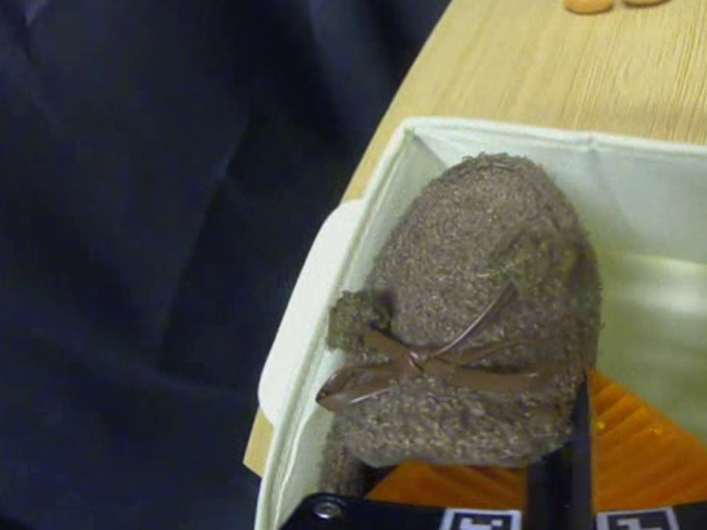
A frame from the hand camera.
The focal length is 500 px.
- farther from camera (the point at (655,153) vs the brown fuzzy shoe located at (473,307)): the point at (655,153)
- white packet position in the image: no white packet visible
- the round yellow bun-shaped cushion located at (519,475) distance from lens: no round yellow bun-shaped cushion in this image
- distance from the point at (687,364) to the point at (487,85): 33.1 cm
